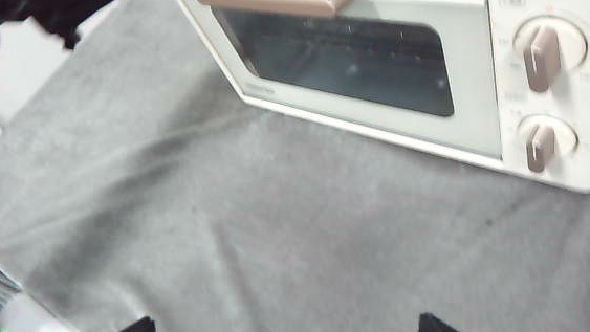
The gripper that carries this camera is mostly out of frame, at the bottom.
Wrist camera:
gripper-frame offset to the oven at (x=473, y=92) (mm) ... 126 to the right, then 35 up, then 224 forward
